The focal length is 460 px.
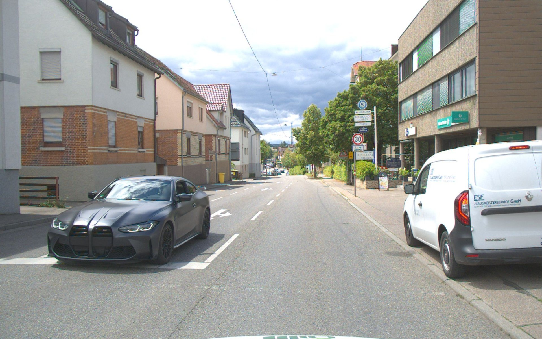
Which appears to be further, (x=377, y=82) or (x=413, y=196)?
(x=377, y=82)

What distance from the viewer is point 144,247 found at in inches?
277

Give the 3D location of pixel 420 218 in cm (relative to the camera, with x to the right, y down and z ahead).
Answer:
(265, 91, 833)

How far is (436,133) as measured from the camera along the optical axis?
26947mm

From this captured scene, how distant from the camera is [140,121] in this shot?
1078 inches

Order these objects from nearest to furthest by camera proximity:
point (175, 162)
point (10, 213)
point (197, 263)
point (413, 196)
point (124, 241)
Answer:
point (124, 241) < point (197, 263) < point (413, 196) < point (10, 213) < point (175, 162)

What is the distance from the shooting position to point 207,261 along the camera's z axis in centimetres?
787

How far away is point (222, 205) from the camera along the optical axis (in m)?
19.8

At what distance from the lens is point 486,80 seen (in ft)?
66.1

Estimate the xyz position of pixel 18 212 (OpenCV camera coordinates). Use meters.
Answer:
(-8.78, 1.47, 15.59)

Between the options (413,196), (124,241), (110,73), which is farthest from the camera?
(110,73)

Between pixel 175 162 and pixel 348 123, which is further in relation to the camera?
pixel 348 123

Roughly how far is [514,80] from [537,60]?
125cm

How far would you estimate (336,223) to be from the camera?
13.2 meters

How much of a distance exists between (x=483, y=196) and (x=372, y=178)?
26356 mm

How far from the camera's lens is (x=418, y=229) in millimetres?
8548

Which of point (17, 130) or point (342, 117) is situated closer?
point (17, 130)

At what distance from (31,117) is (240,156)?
168ft

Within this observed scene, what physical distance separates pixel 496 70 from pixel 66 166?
20.1m

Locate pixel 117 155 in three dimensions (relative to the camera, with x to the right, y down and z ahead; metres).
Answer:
(-8.32, -0.56, 23.98)

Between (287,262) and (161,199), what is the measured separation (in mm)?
2581

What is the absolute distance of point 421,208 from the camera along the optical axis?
8.17 m

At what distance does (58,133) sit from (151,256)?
16849mm
